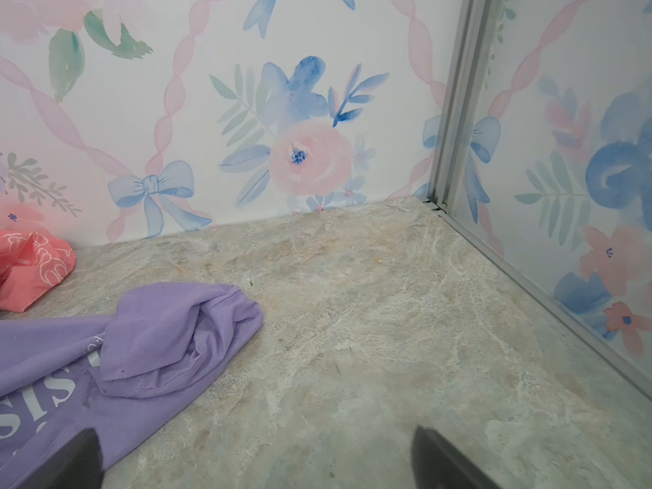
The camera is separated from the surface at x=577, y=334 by 14.8 in.
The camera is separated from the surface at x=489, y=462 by 10.5 in.
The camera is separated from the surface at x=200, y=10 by 16.8 in.
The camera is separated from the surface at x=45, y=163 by 17.4 in.
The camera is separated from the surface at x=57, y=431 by 9.1 in.
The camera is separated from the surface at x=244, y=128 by 20.3 in.
